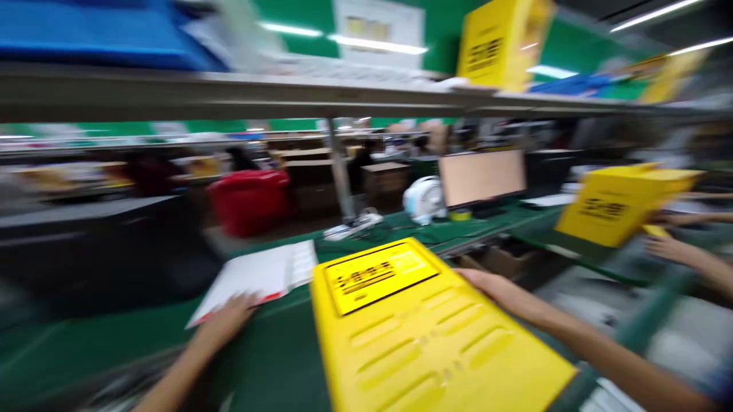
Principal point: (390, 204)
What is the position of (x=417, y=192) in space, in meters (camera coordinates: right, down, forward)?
(0.120, -0.072, 0.810)

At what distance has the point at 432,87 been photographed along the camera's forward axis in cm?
51.5

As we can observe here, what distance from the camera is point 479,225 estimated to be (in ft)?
2.796

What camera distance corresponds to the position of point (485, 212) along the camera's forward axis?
0.987 m

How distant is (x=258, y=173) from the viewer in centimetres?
199.2

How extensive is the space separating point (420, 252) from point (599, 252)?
67.2 centimetres

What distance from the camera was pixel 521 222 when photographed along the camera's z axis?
842 mm

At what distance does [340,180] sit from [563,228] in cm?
91.8

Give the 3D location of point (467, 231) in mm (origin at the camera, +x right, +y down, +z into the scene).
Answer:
(339, 154, 809)

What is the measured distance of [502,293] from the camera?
260mm

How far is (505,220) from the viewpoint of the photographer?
868 millimetres

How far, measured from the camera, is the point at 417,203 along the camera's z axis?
82.3 cm

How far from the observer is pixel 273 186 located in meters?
2.036

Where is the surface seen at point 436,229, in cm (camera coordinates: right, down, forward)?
(20.7, 14.8, 83.0)
